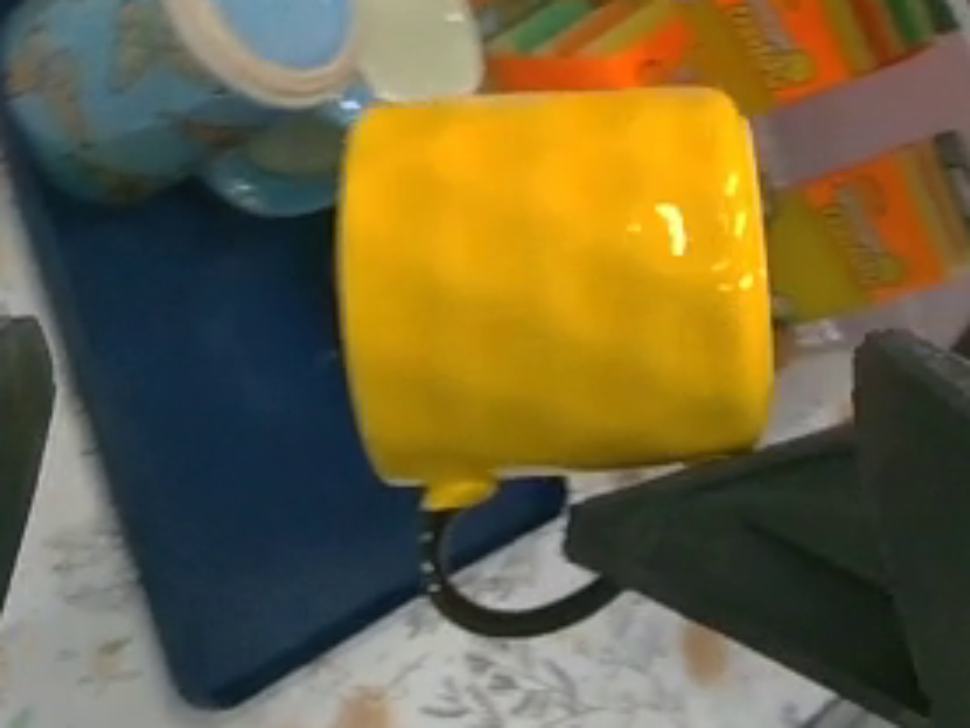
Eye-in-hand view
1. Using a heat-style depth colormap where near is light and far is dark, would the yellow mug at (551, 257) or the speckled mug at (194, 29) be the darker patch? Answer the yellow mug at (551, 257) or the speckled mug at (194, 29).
The speckled mug.
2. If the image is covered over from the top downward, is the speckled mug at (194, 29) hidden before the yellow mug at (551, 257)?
Yes.
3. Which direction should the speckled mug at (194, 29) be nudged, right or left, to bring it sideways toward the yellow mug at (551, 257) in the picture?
Right.
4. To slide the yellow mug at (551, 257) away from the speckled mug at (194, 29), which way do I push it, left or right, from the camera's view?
Right.
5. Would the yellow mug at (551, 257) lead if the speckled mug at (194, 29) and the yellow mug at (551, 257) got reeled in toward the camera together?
Yes.
